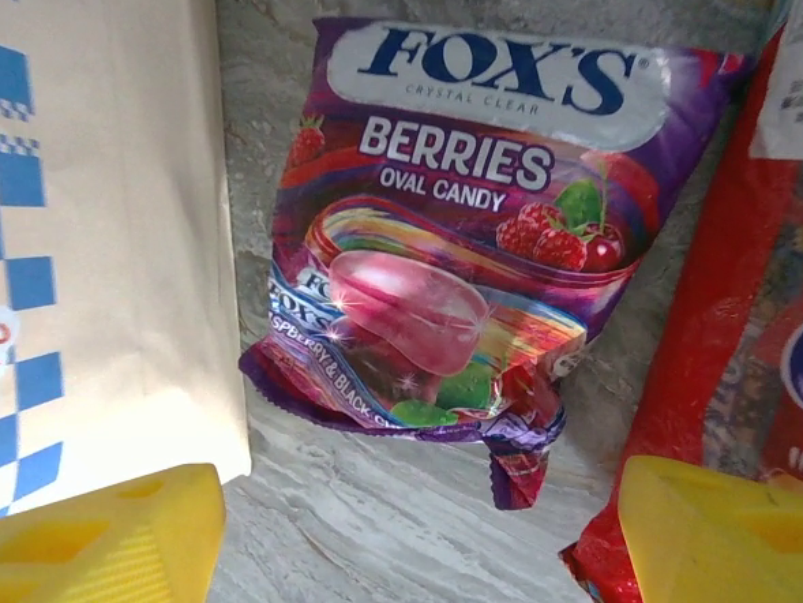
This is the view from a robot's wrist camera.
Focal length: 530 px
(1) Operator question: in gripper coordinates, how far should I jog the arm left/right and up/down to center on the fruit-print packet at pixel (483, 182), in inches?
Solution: right 0.6 and up 1.5
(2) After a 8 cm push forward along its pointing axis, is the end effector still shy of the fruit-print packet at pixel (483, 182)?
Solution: No.
